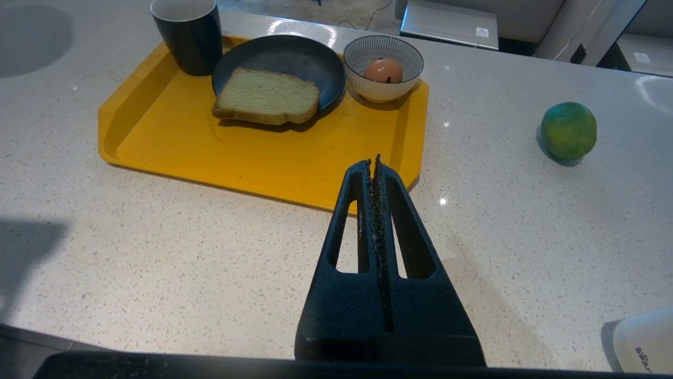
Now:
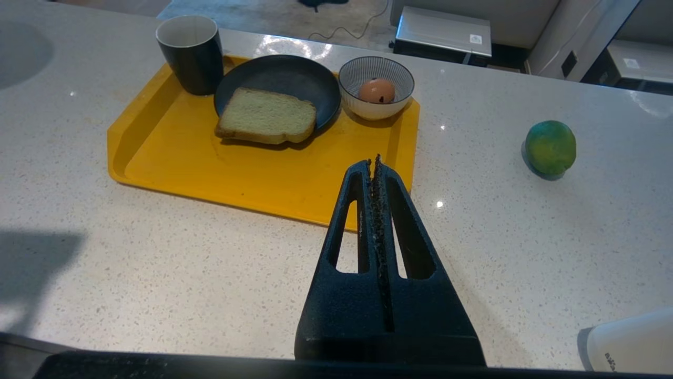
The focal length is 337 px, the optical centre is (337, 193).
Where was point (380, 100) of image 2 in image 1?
[388, 80]
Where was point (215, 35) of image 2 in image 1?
[214, 10]
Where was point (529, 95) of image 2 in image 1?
[543, 79]
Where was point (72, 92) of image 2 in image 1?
[64, 71]
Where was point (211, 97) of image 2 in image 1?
[209, 77]
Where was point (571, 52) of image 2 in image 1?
[580, 45]
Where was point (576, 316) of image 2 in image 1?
[599, 309]
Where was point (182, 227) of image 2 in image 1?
[176, 210]
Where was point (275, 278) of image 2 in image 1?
[274, 265]
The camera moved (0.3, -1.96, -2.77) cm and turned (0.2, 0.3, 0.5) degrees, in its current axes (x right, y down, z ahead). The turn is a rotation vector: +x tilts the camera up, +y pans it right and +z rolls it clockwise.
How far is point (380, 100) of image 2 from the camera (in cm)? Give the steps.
In image 1: (388, 80)
Lens distortion: small
Without the rotation = (388, 80) rotated by (-0.2, -0.3, -0.5) degrees = (385, 81)
Parallax in y = 81 - 100 = -19 px
Pixels from centre = 81 - 193 = -112 px
Depth = (focal length * move down - pixels from centre * move ahead) / parallax = (337 * (-1.96) - (-112) * (-2.77)) / (-19) = (-660.52 - 310.24) / (-19) = -970.76 / (-19) = 51.1 cm
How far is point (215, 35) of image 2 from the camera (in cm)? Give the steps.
In image 1: (214, 10)
Lens distortion: small
Without the rotation = (214, 10) rotated by (-0.2, -0.3, -0.5) degrees = (211, 12)
Parallax in y = 12 - 35 = -23 px
Pixels from centre = 12 - 193 = -181 px
Depth = (focal length * move down - pixels from centre * move ahead) / parallax = (337 * (-1.96) - (-181) * (-2.77)) / (-23) = (-660.52 - 501.37) / (-23) = -1161.89 / (-23) = 50.5 cm
